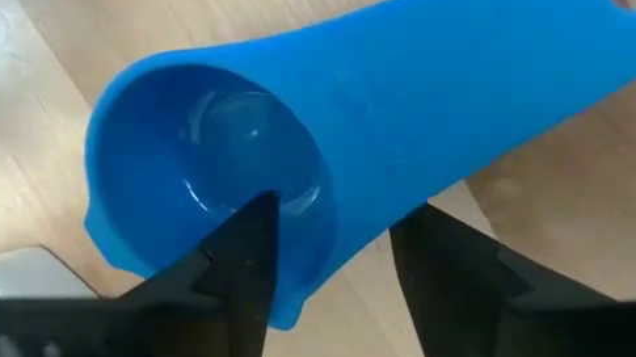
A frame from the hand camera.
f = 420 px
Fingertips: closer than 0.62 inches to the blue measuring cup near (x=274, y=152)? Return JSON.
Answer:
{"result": false}
